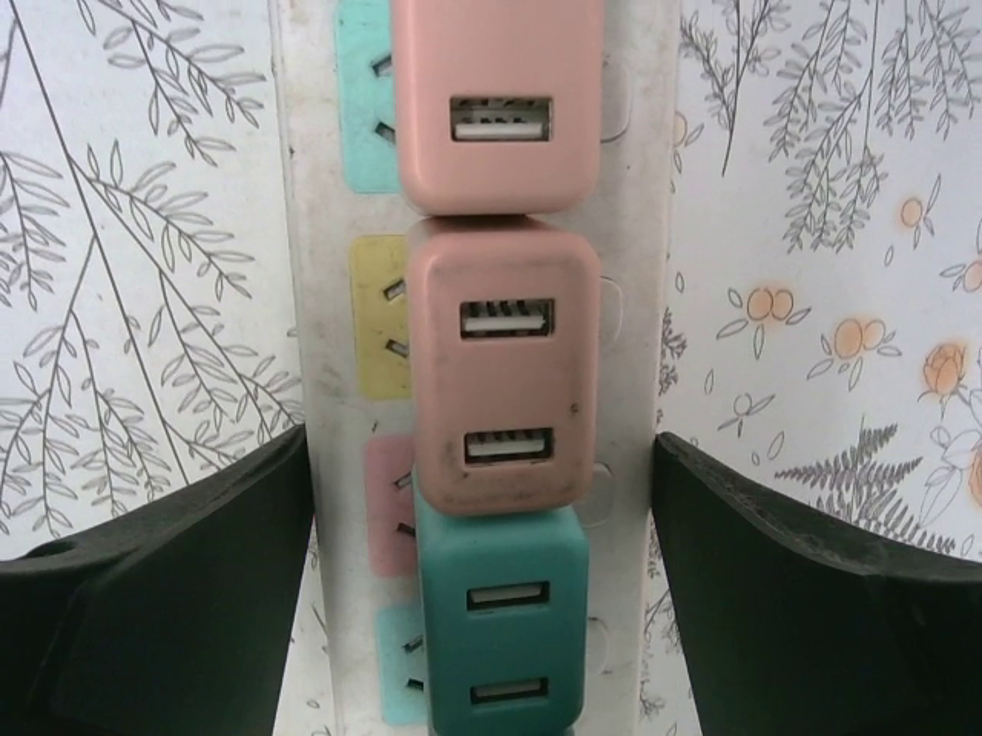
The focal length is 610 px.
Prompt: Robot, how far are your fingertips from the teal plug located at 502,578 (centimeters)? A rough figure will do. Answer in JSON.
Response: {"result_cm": 6}

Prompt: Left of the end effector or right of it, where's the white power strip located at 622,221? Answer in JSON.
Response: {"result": "right"}

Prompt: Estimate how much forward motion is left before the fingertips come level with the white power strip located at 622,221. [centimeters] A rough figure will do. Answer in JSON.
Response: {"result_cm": 2}

